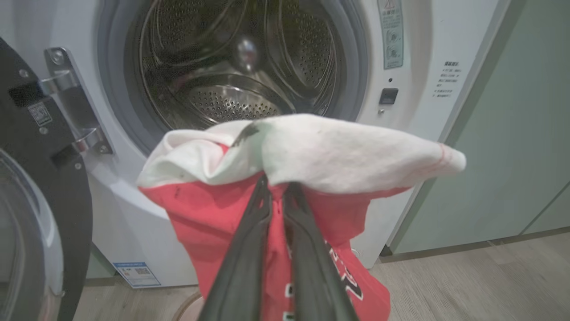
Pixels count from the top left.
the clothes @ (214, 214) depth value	10 centimeters
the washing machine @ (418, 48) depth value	26 centimeters
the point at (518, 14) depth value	24 centimeters
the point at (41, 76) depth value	23 centimeters
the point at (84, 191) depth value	28 centimeters
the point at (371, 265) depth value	56 centimeters
